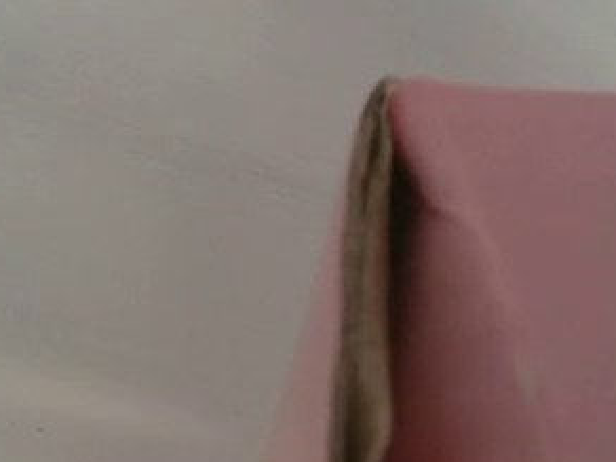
[request] Estimate depth: the surface at (357,83). Report lengths in centimetres. Answer in a sentence.
[reply] The photo places the surface at (357,83) at a depth of 25.1 cm.
[request] Can you see whether the surface at (190,7) or the surface at (203,431) is farther from the camera? Answer in a sentence.
[reply] Checking the surface at (190,7) against the surface at (203,431), the farther from the camera turns out to be the surface at (190,7).
[request] How far off is the surface at (290,224) from the surface at (357,83), in centimetres? Answer in a sentence.
[reply] A string stretched from the surface at (357,83) to the surface at (290,224) would measure 5.2 cm.
